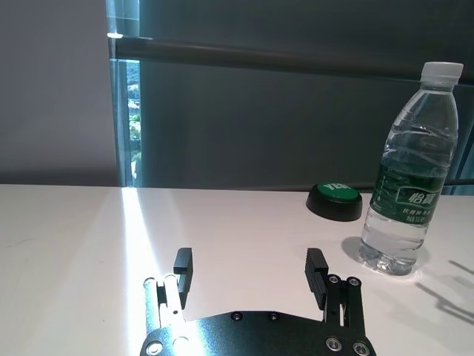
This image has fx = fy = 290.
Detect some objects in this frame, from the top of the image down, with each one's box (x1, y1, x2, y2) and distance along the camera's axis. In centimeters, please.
- clear plastic water bottle: [359, 62, 463, 275], 27.5 cm
- green and black button: [306, 183, 362, 222], 44.1 cm

